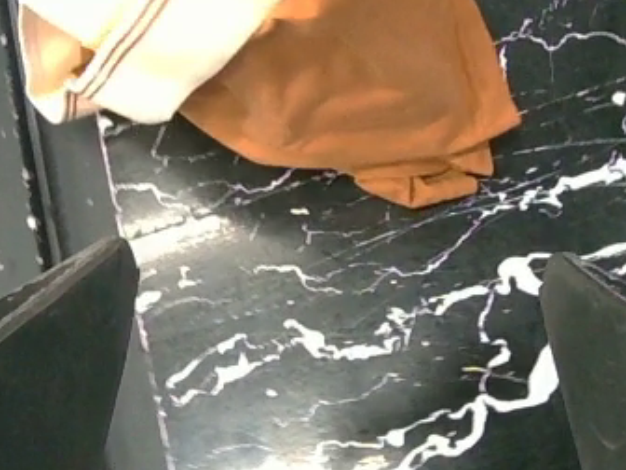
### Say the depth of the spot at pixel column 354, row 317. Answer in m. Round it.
around 0.34 m

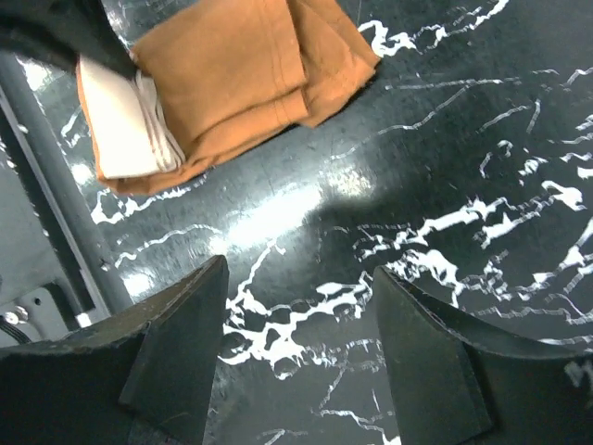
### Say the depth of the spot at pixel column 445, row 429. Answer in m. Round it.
around 0.07 m

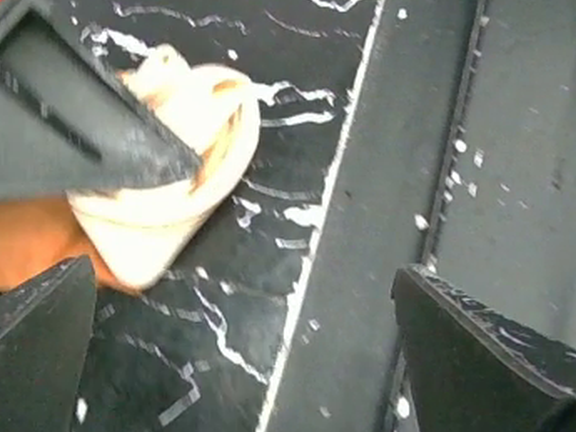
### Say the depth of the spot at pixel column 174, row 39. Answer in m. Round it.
around 0.27 m

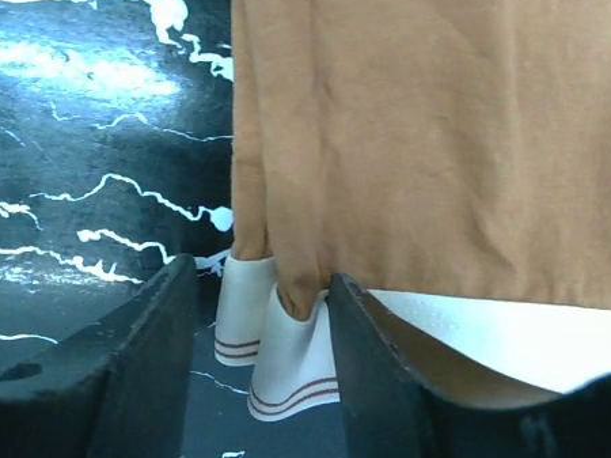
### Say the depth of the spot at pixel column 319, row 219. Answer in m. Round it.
around 0.15 m

